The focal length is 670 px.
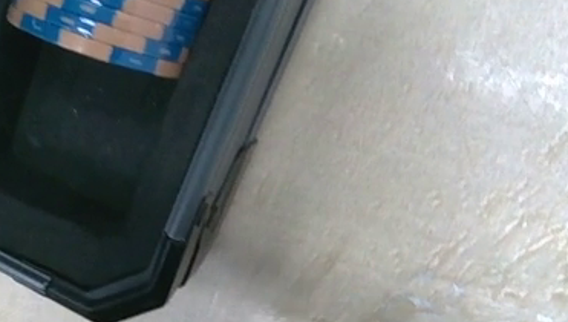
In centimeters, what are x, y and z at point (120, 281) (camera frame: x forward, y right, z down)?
(14.6, -3.7, 2.7)

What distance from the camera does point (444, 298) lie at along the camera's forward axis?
190 mm

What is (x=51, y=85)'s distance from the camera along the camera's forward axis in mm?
162

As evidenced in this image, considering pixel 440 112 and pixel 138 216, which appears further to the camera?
pixel 440 112

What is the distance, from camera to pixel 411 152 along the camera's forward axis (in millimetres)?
186

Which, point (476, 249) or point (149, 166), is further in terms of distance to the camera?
point (476, 249)

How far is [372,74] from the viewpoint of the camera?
0.185 meters

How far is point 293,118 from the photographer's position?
18.9cm

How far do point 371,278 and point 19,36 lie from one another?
114 millimetres

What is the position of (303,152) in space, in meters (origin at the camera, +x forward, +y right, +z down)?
(0.190, 0.005, -0.002)

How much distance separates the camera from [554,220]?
0.184 metres

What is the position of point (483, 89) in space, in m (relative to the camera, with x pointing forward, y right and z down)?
(0.182, 0.050, -0.018)

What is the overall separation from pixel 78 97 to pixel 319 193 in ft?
0.235

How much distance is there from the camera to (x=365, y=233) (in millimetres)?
191

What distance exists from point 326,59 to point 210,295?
0.251 feet

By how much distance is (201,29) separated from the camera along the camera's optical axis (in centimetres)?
13.6

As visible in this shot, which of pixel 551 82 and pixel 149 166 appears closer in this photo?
pixel 149 166

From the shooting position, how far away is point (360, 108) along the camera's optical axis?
18.7 centimetres

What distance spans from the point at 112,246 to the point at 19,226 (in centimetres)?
2.4

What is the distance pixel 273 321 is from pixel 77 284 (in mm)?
69

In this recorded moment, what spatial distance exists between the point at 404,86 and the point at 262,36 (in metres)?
0.060
